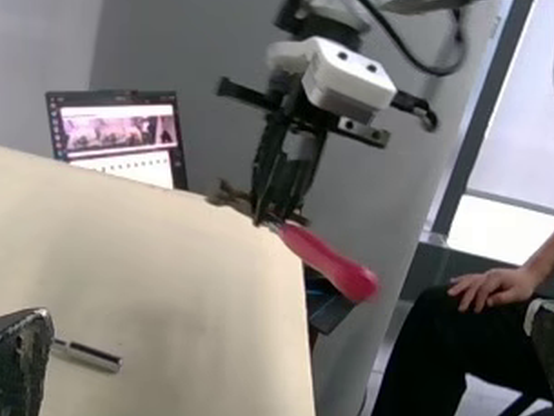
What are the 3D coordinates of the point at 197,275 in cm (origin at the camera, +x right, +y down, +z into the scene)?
(-6.3, 5.3, 55.7)

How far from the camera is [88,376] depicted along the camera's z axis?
39.3 cm

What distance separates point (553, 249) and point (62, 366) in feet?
3.048

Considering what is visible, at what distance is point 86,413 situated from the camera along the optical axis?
362 mm

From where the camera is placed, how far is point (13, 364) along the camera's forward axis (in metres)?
0.086

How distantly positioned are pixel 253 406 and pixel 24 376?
330 mm

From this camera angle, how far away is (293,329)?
1.660 feet

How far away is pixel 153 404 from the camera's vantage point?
38.3 cm

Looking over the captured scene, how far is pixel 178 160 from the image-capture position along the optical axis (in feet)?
3.789

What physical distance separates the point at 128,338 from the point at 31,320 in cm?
35.8

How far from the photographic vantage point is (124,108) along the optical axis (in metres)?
1.075

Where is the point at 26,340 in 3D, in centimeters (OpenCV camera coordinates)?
(-3.3, 1.7, 9.2)

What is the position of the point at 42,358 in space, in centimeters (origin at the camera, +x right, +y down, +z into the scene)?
(-3.3, 2.1, 9.9)

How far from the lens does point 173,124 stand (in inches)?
45.82

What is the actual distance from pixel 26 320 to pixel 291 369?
37.3 centimetres

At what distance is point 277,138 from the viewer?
43.0 cm
